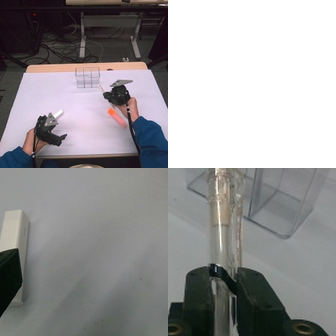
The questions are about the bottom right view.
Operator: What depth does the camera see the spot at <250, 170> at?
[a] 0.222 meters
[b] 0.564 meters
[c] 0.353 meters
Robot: a
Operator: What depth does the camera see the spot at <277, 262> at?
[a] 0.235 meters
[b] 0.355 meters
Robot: a
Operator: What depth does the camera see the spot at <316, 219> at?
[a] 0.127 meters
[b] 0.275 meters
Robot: b
